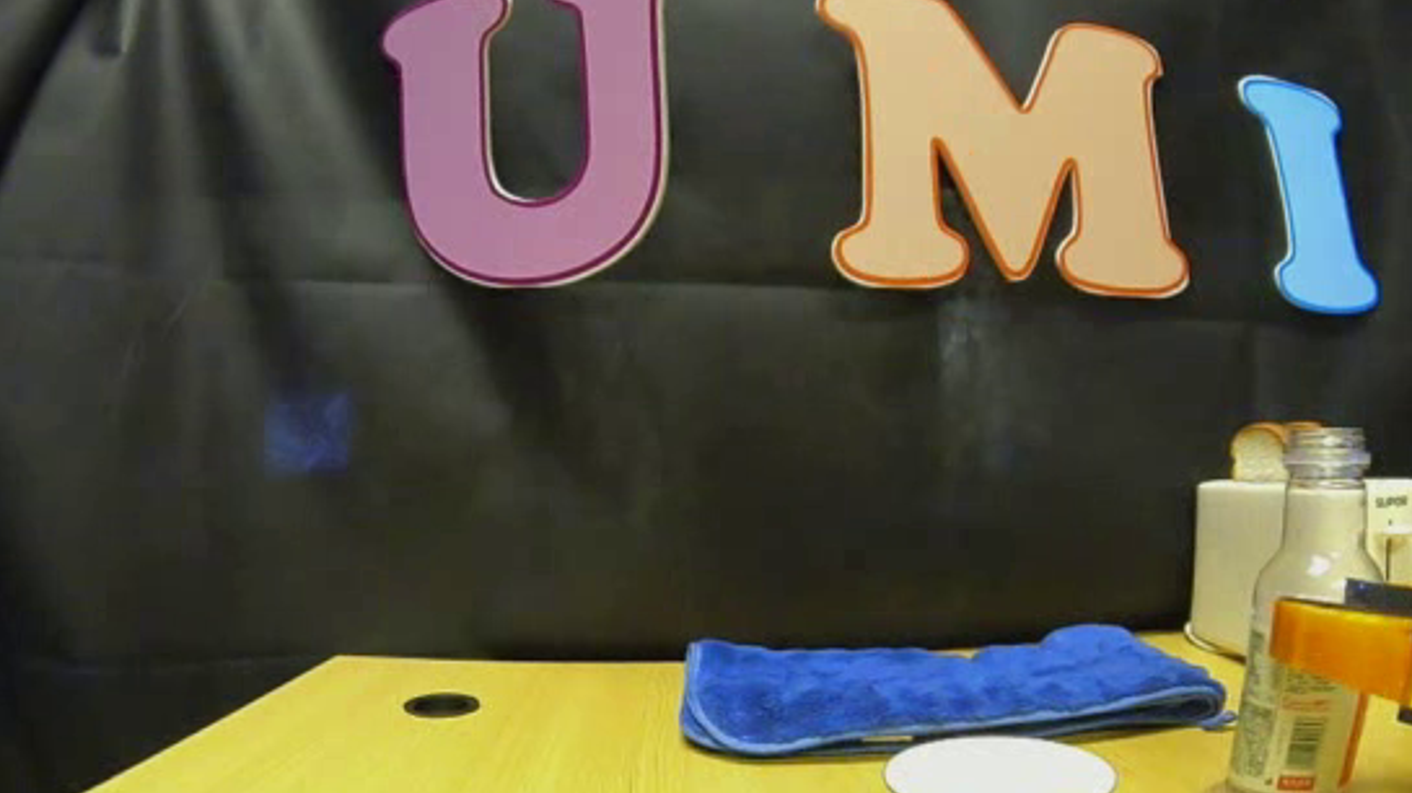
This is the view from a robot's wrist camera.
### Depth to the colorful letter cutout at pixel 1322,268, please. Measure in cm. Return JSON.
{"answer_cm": 62.5}

